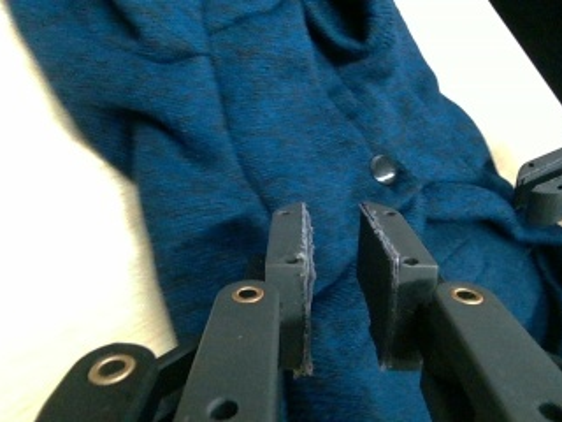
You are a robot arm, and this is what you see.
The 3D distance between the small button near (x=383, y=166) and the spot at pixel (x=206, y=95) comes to nine centimetres.
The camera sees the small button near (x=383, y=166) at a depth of eighteen centimetres.
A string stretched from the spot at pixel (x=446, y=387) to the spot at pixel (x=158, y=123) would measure ten centimetres.
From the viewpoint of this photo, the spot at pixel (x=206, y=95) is twelve centimetres away.
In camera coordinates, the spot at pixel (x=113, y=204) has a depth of ten centimetres.
